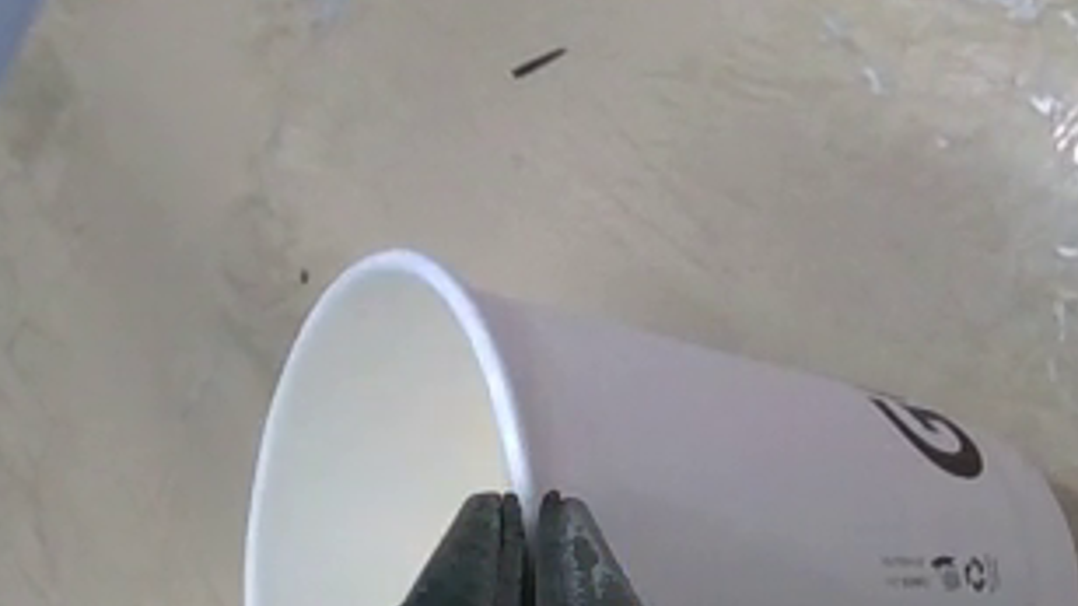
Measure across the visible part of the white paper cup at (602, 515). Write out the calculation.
Physical span ≈ 13.8 cm
Endpoints: (258, 476), (1075, 570)
Apparent span = √((1075 - 258)² + (570 - 476)²) = 822 px
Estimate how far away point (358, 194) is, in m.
0.392
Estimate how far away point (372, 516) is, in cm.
22.6
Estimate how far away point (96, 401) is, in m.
0.458
